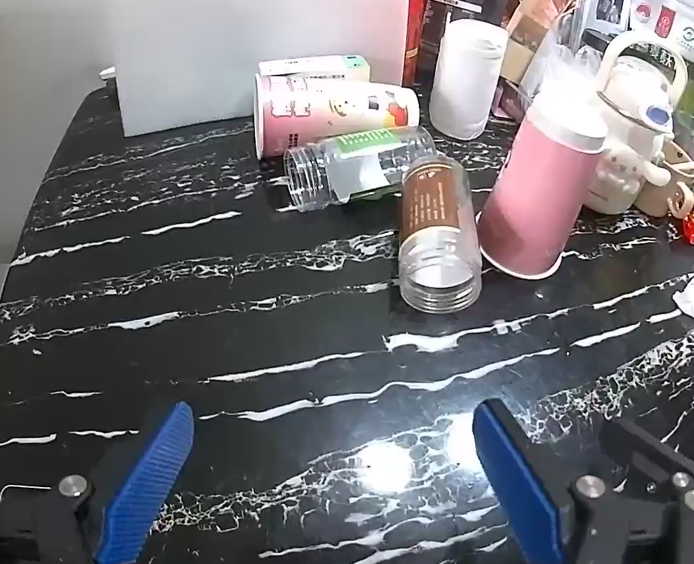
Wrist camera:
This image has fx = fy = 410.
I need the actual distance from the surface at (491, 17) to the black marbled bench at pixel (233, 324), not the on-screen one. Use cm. Straight-line distance, the surface at (491, 17) to the black marbled bench at pixel (233, 324): 46 cm.
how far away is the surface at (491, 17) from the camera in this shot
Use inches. The distance between the lens and the surface at (491, 17) is 16 in.
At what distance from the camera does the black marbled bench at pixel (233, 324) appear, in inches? Relative to the camera, the black marbled bench at pixel (233, 324) sits at a depth of 11 in.
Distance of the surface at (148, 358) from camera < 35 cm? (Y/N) Y.
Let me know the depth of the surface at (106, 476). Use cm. The distance from the camera to the surface at (106, 476) is 7 cm.
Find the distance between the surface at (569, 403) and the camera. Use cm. The camera is separated from the surface at (569, 403) by 26 cm.
